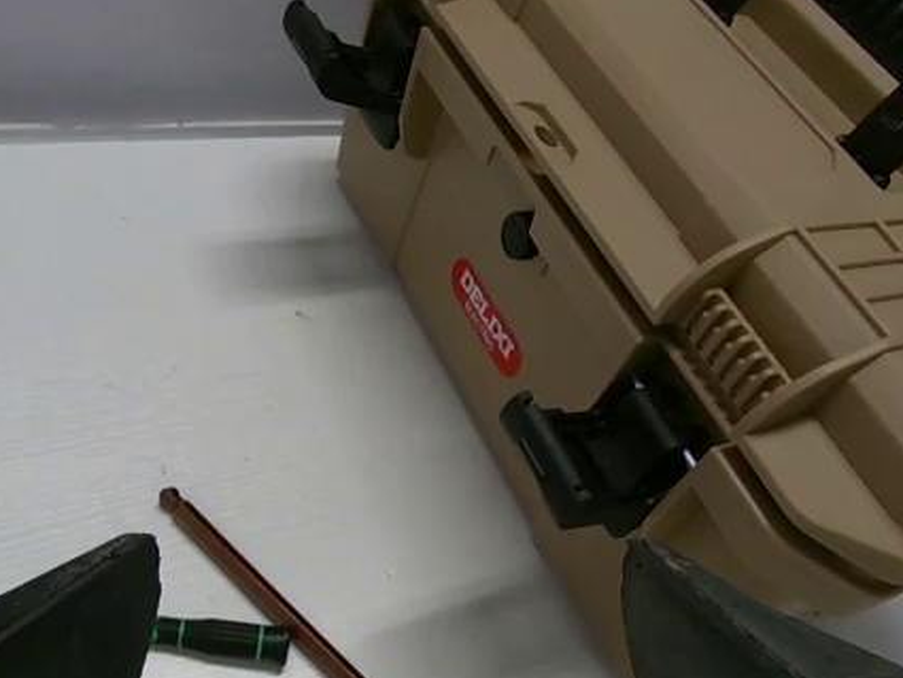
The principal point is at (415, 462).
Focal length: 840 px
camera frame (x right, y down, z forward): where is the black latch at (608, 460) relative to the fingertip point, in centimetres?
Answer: (7.9, -1.8, 17.0)
